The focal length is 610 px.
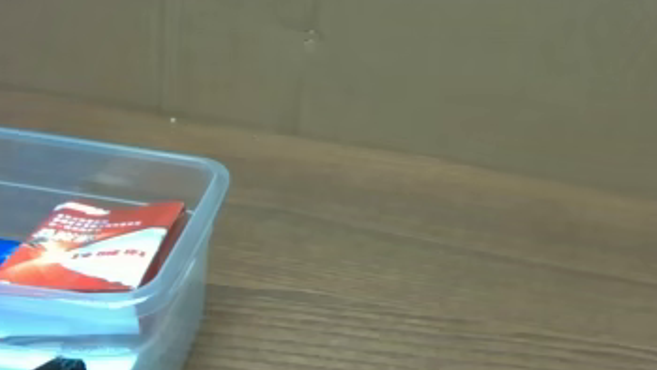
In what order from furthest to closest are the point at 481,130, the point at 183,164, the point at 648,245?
the point at 481,130, the point at 648,245, the point at 183,164

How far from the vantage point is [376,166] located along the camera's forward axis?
23.84 inches

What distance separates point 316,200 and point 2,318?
28.8 centimetres

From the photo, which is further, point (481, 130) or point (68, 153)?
point (481, 130)

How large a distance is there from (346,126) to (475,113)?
0.14m

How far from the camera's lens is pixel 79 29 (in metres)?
0.64

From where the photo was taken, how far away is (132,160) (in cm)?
35.2

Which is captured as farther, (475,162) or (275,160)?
(475,162)

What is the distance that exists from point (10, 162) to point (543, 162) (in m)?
0.49

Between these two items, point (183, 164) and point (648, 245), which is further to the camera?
point (648, 245)

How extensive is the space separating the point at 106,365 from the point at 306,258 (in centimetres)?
19.7

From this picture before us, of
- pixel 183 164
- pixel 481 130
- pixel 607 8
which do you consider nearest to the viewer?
pixel 183 164

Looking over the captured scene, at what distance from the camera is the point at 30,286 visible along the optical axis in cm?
27.9

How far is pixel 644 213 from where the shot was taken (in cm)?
57.8

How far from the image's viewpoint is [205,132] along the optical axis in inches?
24.98

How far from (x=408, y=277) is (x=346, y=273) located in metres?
0.05

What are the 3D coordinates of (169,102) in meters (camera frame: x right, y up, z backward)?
(-0.168, 0.088, -0.661)

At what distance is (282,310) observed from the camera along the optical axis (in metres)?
0.40

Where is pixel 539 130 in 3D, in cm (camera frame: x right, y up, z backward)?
(21.9, 5.6, -61.4)

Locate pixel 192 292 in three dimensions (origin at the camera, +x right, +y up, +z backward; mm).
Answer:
(-71, -56, -329)

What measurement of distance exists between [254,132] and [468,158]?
8.97 inches

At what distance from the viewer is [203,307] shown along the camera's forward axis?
37.4 centimetres

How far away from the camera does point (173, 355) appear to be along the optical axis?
0.32 meters
